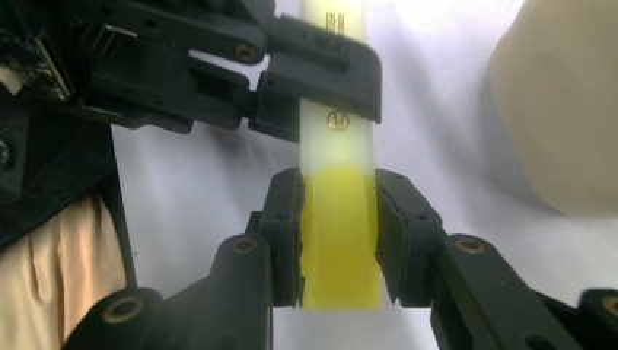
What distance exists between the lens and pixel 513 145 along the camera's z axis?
13.0cm

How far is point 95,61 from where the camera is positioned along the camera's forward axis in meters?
0.10

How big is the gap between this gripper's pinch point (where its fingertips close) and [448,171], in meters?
0.06

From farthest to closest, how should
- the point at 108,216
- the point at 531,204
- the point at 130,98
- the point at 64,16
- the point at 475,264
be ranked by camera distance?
1. the point at 108,216
2. the point at 531,204
3. the point at 130,98
4. the point at 64,16
5. the point at 475,264

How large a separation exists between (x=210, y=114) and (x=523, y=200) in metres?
0.13

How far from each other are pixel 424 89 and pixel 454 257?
4.32 inches

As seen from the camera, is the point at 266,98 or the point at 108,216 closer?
the point at 266,98

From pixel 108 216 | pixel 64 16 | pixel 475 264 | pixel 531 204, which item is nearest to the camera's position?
pixel 475 264

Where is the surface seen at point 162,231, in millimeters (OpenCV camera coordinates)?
(-76, 29, 164)

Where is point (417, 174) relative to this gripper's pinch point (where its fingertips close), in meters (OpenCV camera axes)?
(0.041, -0.007, 0.033)

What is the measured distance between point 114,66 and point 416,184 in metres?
0.13

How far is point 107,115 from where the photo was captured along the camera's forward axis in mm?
116

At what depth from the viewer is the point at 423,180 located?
144 mm

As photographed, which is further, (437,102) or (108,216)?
(108,216)

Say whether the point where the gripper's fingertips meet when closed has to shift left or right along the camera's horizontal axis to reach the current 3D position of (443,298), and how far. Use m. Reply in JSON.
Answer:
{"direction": "right", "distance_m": 0.018}

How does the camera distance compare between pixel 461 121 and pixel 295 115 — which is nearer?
pixel 295 115

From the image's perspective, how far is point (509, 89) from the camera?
0.392 feet

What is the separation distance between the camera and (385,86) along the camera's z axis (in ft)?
0.51

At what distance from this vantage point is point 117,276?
246 mm

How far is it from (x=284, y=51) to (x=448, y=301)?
0.07 metres

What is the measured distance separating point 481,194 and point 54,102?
0.559 feet

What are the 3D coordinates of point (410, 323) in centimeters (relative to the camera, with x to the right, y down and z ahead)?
(4.3, 6.3, 13.4)

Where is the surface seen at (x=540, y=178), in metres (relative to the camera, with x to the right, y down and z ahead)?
(0.088, 0.002, 0.119)

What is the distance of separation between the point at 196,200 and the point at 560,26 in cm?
15.9

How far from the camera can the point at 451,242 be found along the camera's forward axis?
2.67 inches

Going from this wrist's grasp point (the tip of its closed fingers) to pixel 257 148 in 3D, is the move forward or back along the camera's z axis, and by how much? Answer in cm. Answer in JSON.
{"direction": "forward", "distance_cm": 5.0}

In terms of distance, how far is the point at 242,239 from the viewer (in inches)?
2.73
